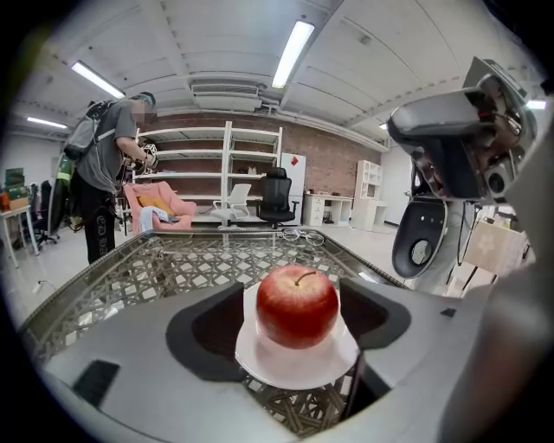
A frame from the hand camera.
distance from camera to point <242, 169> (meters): 2.1
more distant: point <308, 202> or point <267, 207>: point <308, 202>
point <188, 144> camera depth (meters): 1.9
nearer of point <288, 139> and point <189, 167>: point <189, 167>
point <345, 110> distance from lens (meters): 2.0
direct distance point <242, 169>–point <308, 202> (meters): 1.3
